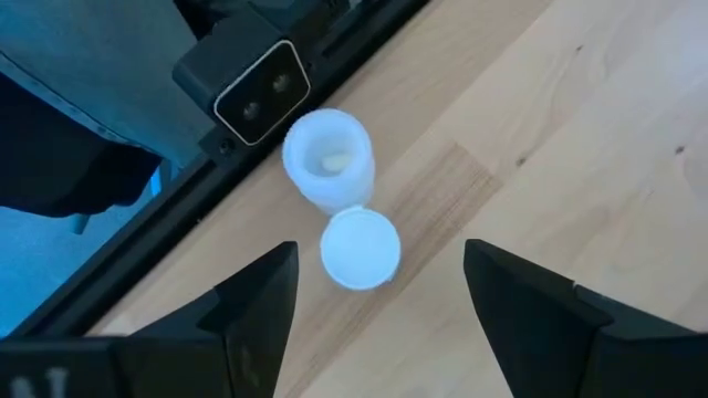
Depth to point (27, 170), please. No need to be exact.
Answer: About 0.46m from the camera.
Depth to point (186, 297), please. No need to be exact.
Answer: About 0.18m from the camera.
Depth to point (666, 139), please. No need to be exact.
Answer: About 0.18m from the camera.
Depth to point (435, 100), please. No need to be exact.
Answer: About 0.19m from the camera.
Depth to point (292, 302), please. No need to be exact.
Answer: About 0.09m from the camera.
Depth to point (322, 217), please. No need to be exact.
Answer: About 0.18m from the camera.
